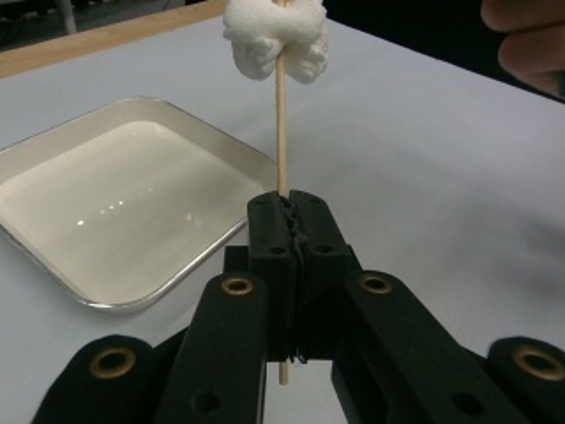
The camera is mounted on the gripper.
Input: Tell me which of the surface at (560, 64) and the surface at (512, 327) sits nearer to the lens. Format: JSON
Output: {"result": "surface at (560, 64)"}
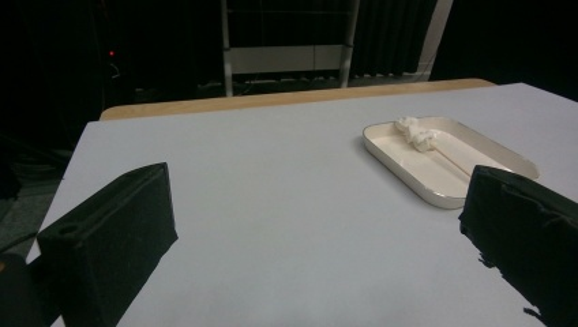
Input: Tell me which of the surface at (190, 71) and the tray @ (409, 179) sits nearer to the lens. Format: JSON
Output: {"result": "tray @ (409, 179)"}
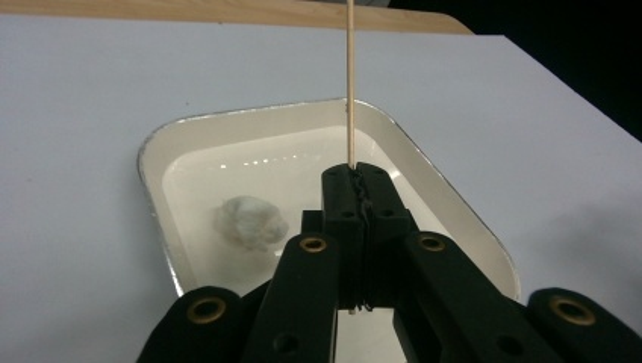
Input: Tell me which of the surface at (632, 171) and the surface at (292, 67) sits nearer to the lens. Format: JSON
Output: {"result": "surface at (292, 67)"}
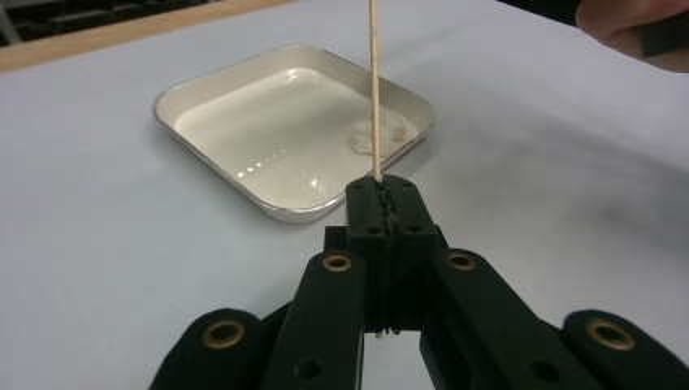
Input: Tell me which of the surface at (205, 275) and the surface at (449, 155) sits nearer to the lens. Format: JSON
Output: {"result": "surface at (205, 275)"}
